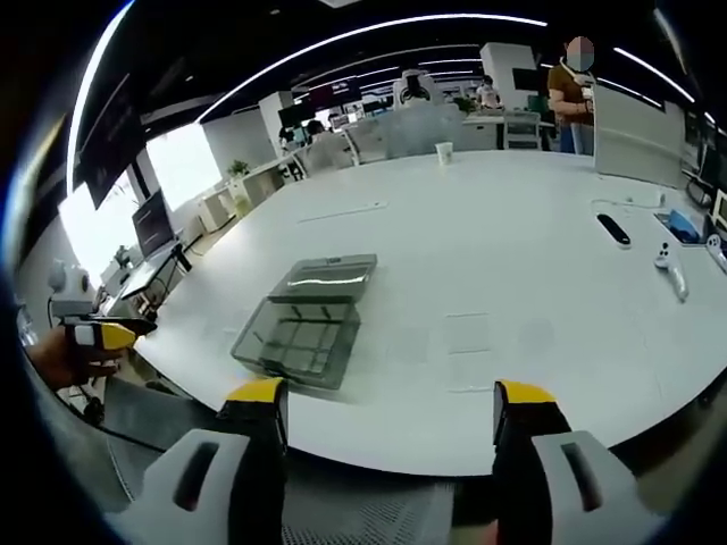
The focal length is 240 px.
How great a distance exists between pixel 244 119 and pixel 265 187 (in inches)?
99.45

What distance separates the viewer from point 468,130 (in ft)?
7.435

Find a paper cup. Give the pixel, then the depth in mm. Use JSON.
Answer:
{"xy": [444, 151], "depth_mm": 823}

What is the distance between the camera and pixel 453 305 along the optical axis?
315 millimetres

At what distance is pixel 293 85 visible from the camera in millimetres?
4312

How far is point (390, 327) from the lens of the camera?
1.028 ft

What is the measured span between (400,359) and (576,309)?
250 mm

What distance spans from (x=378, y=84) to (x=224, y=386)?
20.887 feet

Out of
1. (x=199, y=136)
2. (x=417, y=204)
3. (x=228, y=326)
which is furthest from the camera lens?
(x=199, y=136)

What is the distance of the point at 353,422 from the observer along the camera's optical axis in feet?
0.727

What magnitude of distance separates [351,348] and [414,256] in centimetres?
20.4

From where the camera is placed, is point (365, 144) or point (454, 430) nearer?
point (454, 430)

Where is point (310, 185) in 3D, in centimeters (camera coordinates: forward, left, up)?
(108.0, 35.3, 45.3)

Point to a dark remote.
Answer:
(613, 229)

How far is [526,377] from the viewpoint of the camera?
21.0 centimetres

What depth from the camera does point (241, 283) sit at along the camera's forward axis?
510 millimetres

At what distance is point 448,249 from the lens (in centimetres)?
41.5

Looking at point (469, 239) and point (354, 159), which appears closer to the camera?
point (469, 239)

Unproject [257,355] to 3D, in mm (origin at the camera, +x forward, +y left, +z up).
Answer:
(319, 193, -120)
